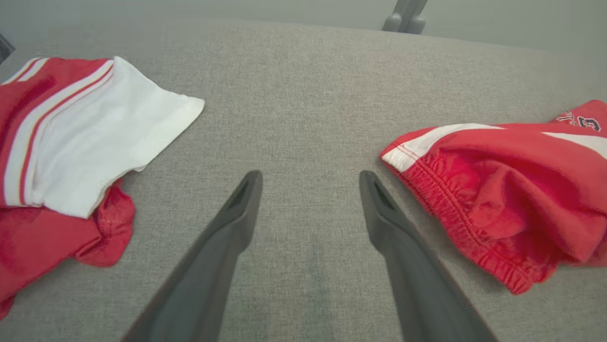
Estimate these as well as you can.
Query: For this photo, is the spot at (x=300, y=47) or the spot at (x=62, y=145) closer to the camera?
[a] the spot at (x=300, y=47)
[b] the spot at (x=62, y=145)
Result: b
Query: Going by depth from the camera, is the spot at (x=303, y=312) the nearer one relative to the spot at (x=422, y=110)?
[a] No
[b] Yes
Result: b
Query: Would you say the spot at (x=97, y=194) lies more than 8 centimeters from where the camera is?
[a] Yes
[b] No
Result: a
Query: Tell me which of the spot at (x=131, y=284) and the spot at (x=349, y=23) is more distant from the lens.
[a] the spot at (x=349, y=23)
[b] the spot at (x=131, y=284)
Result: a
